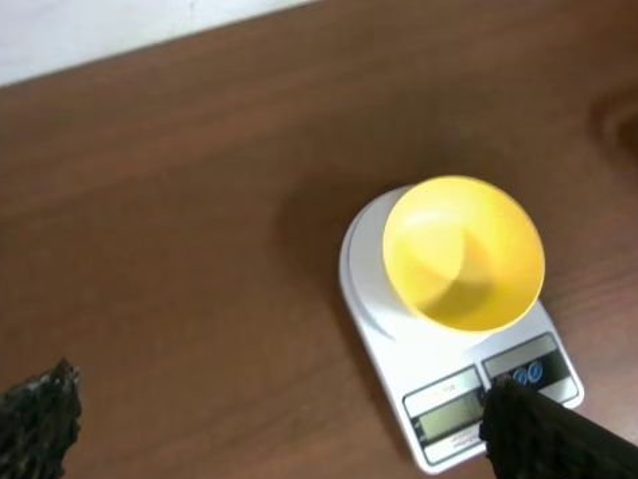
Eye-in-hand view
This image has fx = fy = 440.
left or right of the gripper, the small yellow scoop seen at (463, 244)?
right

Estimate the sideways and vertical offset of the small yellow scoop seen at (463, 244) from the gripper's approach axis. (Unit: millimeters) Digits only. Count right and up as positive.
(146, -89)

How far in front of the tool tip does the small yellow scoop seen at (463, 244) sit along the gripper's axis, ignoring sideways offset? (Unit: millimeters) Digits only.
256

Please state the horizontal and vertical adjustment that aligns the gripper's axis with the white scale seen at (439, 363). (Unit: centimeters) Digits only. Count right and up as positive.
(12.2, -16.9)

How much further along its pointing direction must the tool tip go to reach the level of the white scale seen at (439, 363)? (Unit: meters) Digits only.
0.201

